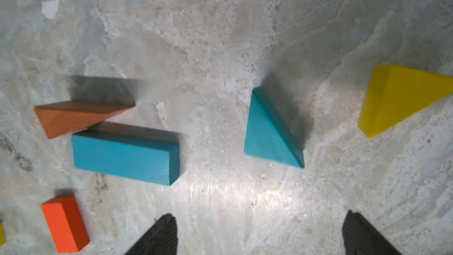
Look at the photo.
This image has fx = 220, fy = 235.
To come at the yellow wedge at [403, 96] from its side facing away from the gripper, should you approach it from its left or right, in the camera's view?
right
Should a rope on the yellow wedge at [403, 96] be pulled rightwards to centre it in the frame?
no
